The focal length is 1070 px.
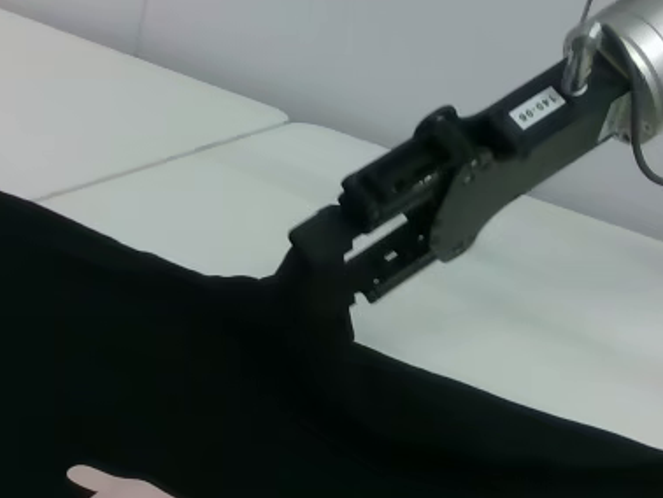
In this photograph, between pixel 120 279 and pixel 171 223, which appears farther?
pixel 171 223

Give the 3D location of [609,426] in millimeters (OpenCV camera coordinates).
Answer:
(133, 86, 521)

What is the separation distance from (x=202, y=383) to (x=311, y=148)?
44.0cm

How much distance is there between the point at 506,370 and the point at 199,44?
52.5cm

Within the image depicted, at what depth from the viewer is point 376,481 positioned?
410mm

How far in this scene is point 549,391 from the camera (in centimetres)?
54.1

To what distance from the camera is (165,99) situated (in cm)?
87.7

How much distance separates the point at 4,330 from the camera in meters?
0.443

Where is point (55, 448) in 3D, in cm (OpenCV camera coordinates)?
(-9.9, 7.1, 37.5)

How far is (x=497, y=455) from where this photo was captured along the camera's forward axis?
1.470ft

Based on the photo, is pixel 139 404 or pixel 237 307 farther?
pixel 237 307

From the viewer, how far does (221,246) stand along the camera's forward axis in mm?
612

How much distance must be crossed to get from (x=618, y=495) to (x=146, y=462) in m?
0.195

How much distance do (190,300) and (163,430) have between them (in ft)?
0.370

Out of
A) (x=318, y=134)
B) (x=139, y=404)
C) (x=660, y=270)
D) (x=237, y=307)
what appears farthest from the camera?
(x=318, y=134)

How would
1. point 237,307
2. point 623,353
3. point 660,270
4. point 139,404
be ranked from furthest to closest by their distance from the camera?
point 660,270, point 623,353, point 237,307, point 139,404

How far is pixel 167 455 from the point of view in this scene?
390mm

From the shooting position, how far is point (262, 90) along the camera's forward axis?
3.142 ft

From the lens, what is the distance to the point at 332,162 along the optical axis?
83.7cm

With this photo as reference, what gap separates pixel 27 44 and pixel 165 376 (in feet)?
1.858

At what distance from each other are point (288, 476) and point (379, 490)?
0.118 ft

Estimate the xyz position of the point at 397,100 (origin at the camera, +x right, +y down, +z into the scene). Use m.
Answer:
(0.056, -0.126, 0.920)
